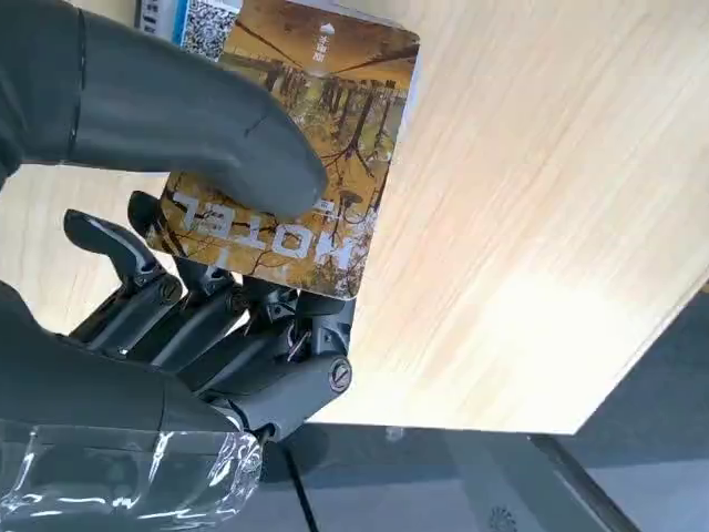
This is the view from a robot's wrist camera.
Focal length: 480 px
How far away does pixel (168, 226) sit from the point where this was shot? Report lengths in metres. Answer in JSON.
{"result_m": 0.120}
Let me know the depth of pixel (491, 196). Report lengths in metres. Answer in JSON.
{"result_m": 0.322}
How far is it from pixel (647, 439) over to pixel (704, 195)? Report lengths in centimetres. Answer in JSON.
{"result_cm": 291.7}
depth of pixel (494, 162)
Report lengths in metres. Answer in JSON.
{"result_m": 0.308}
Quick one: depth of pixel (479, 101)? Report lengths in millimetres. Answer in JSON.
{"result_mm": 281}
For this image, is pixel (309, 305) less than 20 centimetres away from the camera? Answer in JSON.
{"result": true}
